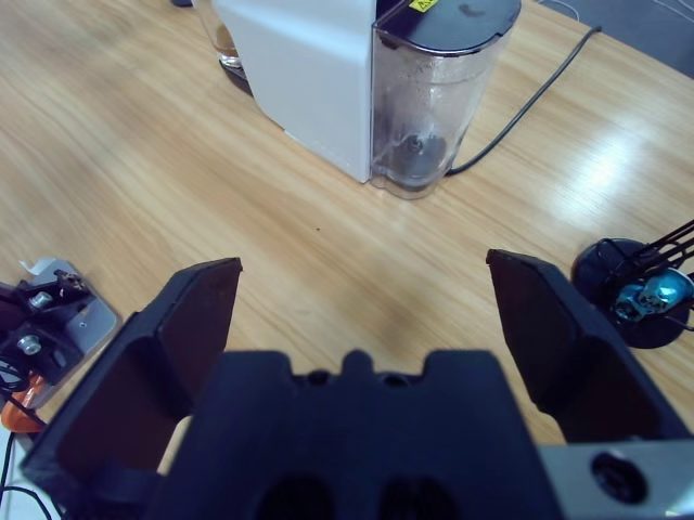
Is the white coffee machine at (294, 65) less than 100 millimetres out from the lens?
No.
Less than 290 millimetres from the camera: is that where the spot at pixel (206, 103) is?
No.
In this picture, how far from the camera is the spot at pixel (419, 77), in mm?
219 millimetres.
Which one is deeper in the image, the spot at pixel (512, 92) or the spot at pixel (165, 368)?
The spot at pixel (512, 92).
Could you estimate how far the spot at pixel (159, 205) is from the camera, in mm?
360 millimetres.
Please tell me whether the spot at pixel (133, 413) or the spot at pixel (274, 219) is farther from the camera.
The spot at pixel (274, 219).
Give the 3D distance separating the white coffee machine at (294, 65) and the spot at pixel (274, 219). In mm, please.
146 millimetres.
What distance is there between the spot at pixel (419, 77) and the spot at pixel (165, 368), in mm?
231 millimetres.
